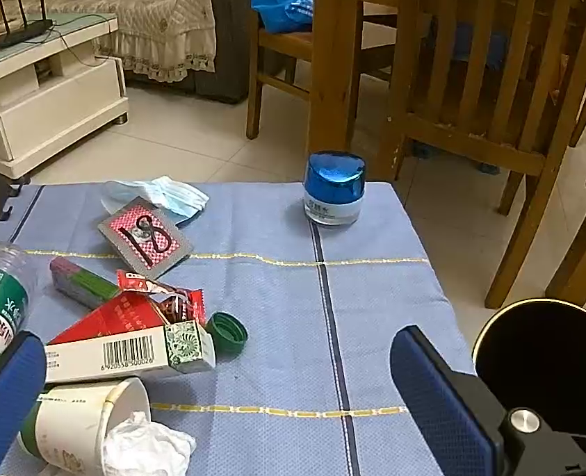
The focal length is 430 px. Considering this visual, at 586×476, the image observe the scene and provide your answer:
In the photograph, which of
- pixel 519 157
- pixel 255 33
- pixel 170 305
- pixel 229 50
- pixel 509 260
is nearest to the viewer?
pixel 170 305

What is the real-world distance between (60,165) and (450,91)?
1247 mm

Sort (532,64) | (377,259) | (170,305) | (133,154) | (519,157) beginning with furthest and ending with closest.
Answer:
1. (133,154)
2. (519,157)
3. (532,64)
4. (377,259)
5. (170,305)

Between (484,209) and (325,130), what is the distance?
653 mm

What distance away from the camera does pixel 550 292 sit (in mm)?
977

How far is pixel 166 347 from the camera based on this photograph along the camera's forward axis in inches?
9.14

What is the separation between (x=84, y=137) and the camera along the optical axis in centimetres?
145.9

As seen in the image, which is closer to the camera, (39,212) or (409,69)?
(39,212)

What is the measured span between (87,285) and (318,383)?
0.20 m

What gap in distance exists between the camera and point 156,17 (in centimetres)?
153.0

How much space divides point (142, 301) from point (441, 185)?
4.022ft

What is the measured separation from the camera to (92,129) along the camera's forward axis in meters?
1.42

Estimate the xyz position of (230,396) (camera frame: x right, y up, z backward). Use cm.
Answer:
(-4.1, -11.2, -28.6)

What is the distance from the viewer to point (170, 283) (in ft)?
1.19

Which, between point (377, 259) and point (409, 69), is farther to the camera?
point (409, 69)

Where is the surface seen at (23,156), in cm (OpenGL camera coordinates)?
(-87.6, 26.3, -118.4)

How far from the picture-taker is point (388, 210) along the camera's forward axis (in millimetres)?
471

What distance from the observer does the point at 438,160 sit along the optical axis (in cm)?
147.0

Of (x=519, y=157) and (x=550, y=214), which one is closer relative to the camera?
(x=519, y=157)

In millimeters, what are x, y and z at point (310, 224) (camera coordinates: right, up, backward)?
(18, 14, -443)

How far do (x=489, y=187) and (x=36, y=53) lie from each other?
155.2 cm

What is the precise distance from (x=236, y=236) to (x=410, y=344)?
0.32 m

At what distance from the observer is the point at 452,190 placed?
1.33 meters
